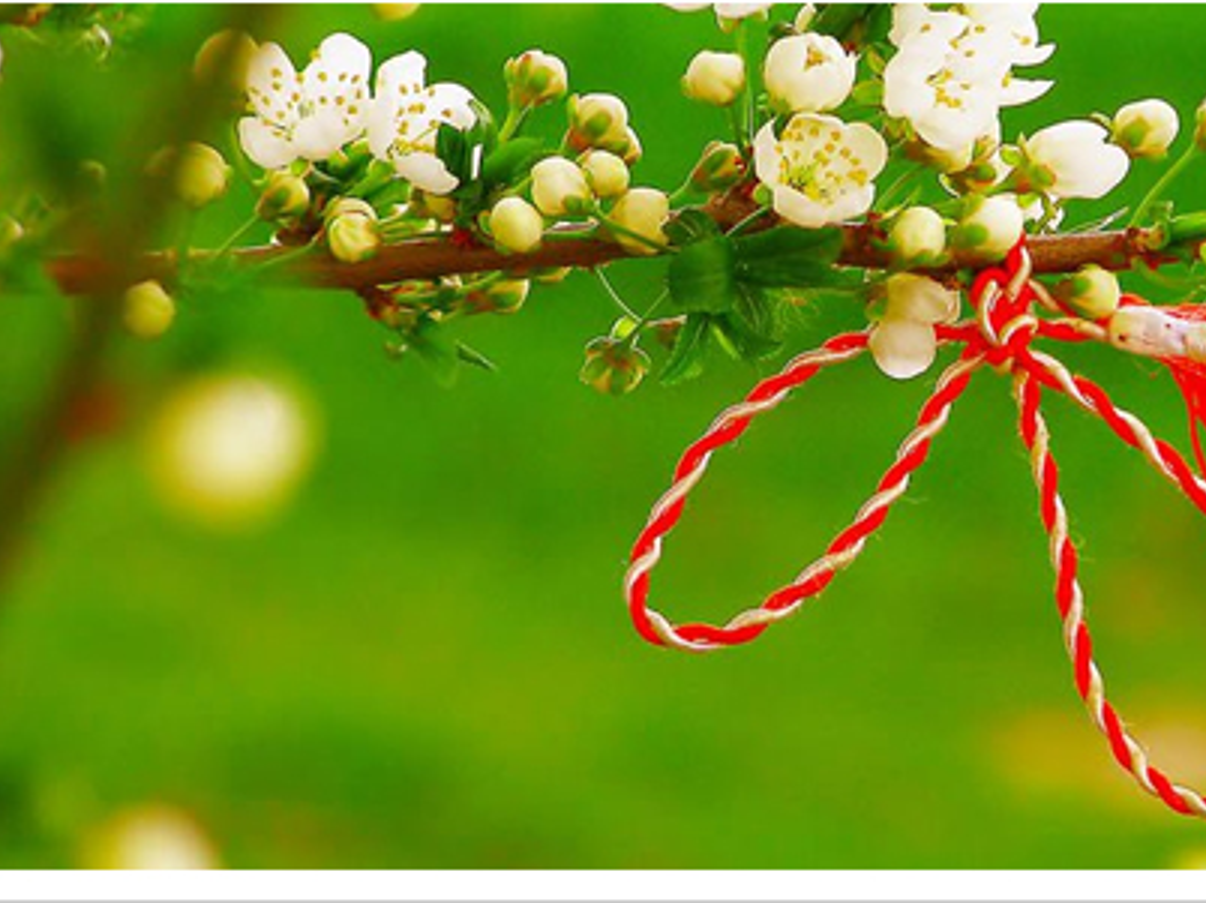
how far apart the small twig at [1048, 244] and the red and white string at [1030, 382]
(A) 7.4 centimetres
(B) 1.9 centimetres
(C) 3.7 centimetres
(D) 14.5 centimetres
B
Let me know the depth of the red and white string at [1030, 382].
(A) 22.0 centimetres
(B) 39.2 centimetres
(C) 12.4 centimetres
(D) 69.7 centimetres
B
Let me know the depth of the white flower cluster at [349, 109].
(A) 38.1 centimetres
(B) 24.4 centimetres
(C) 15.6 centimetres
A
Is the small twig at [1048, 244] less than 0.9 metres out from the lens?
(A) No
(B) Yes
B
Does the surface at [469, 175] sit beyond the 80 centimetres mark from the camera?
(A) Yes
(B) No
B
